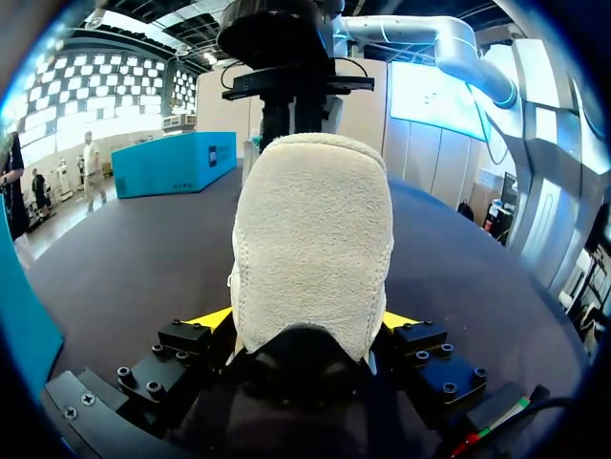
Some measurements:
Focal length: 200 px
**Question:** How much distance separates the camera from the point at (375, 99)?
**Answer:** 1.75 m.

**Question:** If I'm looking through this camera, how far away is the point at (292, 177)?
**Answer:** 0.07 m.

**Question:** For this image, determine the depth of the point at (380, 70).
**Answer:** 1.54 m.

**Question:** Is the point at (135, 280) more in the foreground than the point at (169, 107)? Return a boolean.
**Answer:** True

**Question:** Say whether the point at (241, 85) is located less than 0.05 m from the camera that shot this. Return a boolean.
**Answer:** False

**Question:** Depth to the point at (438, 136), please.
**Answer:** 1.85 m.

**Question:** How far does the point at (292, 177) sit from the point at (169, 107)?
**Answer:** 6.03 m.

